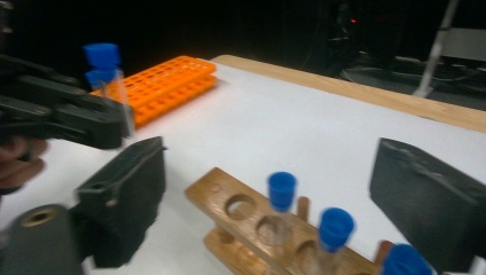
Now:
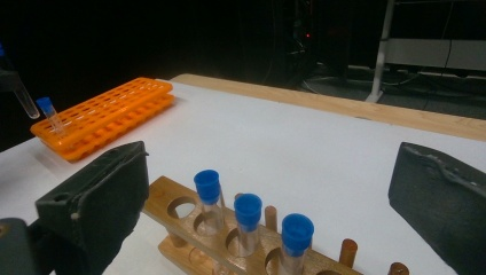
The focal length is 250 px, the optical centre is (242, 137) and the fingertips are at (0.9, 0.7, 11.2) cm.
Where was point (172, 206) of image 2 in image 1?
[228, 203]
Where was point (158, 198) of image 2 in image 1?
[213, 193]
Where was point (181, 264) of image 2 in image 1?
[228, 262]
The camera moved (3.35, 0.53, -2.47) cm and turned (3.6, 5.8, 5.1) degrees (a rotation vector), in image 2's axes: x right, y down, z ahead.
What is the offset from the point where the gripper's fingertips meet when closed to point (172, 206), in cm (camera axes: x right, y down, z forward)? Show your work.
In image 1: (228, 203)
Lens distortion: small
Without the rotation = (228, 203) rotated by (-3.6, -5.8, -5.1) degrees = (209, 223)
Disparity in x = 209 − 172 = 37 px
Pixels from centre = 209 − 242 = -33 px
Depth = (focal length × move right − pixels from centre × move ahead) / disparity = (250 × 3.35 − (-33) × (-2.47)) / 37 = (837.5 − 81.51) / 37 = 755.99 / 37 = 20.4 cm
Right of the camera = (x − centre x) × depth / focal length = (172 − 242) × 20.4 / 250 = -5.7 cm
Down from the camera = (y − centre y) × depth / focal length = (206 − 137) × 20.4 / 250 = 5.6 cm
Offset = (right, down, depth) − fingertips = (-5.7, 5.6, 20.4) − (0.9, 0.7, 11.2) = (-6.6, 4.9, 9.2) cm
If I closed now, would that point be between the fingertips? no
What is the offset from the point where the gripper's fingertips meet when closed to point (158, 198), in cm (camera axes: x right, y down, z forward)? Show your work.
In image 1: (213, 193)
Lens distortion: small
Without the rotation = (213, 193) rotated by (-3.6, -5.8, -5.1) degrees = (192, 214)
Disparity in x = 192 − 158 = 34 px
Pixels from centre = 192 − 242 = -50 px
Depth = (focal length × move right − pixels from centre × move ahead) / disparity = (250 × 3.35 − (-50) × (-2.47)) / 34 = (837.5 − 123.5) / 34 = 714 / 34 = 21.0 cm
Right of the camera = (x − centre x) × depth / focal length = (158 − 242) × 21.0 / 250 = -7.1 cm
Down from the camera = (y − centre y) × depth / focal length = (198 − 137) × 21.0 / 250 = 5.1 cm
Offset = (right, down, depth) − fingertips = (-7.1, 5.1, 21.0) − (0.9, 0.7, 11.2) = (-8.0, 4.4, 9.8) cm
If I closed now, would that point be between the fingertips? no
